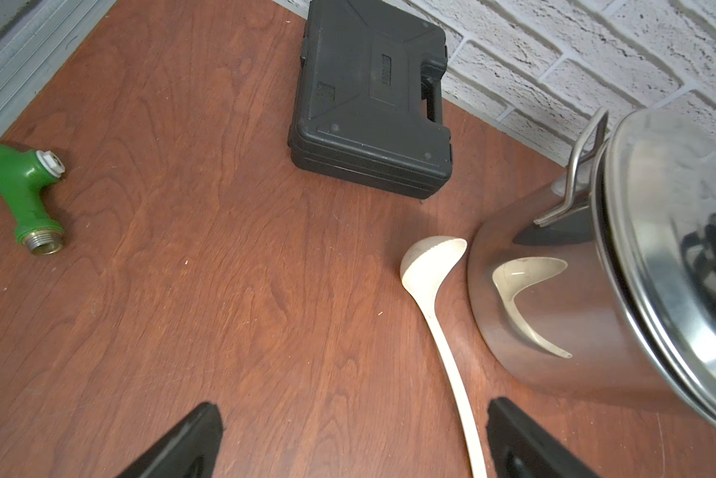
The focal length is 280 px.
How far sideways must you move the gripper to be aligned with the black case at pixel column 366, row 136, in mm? Right 11 mm
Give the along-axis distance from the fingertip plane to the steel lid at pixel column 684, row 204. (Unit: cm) 14.1 cm
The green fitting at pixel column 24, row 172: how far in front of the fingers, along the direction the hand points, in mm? 165 mm
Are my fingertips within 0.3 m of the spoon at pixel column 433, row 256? Yes
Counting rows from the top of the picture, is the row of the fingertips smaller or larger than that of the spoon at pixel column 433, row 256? Larger
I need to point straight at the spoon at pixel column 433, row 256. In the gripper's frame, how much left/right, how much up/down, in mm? Right 81 mm; down 52 mm
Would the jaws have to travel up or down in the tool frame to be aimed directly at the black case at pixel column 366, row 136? Up
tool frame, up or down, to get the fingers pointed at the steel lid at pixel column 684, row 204 Up
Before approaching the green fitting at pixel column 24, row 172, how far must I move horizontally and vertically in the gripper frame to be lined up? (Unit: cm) Left 26.7 cm; up 3.8 cm
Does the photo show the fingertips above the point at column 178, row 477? Yes
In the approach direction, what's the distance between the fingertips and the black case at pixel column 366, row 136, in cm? 25.5 cm
